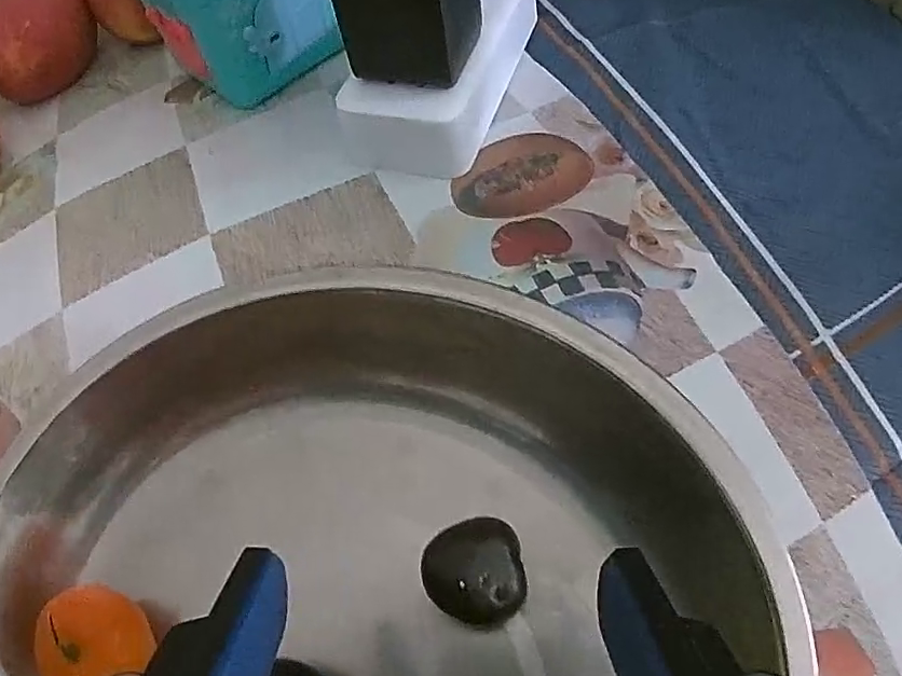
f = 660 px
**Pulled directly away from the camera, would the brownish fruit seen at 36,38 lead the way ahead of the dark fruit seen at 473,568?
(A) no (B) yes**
B

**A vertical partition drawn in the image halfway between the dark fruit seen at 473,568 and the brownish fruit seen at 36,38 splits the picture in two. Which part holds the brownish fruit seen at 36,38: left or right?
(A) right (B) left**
B

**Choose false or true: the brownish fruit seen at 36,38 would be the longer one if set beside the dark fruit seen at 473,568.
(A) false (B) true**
B

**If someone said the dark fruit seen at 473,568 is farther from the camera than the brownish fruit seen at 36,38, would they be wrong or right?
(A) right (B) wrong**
B

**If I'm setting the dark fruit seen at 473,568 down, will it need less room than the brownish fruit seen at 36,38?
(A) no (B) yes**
B

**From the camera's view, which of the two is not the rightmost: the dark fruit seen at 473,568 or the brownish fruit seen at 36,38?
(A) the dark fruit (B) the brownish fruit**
B

